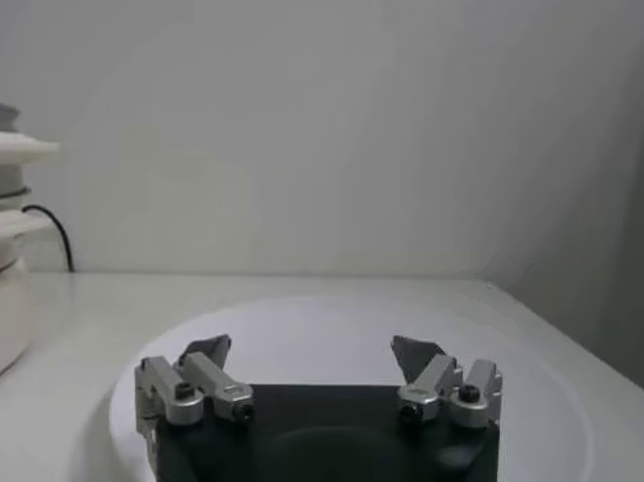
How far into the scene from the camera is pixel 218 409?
0.142 m

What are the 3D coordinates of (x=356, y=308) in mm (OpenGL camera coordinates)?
(35, -71, -457)

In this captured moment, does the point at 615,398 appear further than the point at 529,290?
No

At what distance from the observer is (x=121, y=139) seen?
0.599 m

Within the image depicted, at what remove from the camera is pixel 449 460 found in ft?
0.420

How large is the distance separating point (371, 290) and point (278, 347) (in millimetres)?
228

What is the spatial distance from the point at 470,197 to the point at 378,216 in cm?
13.5

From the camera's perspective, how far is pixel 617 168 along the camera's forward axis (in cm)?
63.8

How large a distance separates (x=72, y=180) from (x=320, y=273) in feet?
1.292

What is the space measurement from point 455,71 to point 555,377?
431 millimetres

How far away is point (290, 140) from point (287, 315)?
0.277 metres

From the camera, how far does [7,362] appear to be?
0.343m

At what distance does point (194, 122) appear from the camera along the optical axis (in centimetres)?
59.7

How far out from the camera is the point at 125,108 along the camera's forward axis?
591 millimetres

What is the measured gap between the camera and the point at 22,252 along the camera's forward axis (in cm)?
62.5

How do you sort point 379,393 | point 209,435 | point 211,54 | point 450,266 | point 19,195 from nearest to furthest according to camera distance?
point 209,435 → point 379,393 → point 19,195 → point 211,54 → point 450,266

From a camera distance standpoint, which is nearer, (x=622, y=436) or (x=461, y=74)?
(x=622, y=436)

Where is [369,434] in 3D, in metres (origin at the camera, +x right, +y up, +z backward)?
(0.015, -0.061, -0.137)

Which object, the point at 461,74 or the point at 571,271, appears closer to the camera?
the point at 461,74

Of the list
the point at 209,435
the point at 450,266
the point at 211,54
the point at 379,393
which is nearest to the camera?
the point at 209,435

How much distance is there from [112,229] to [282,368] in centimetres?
39.8

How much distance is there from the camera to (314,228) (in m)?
0.638

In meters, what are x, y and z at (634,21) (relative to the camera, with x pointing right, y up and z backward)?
(0.408, 0.288, -0.591)
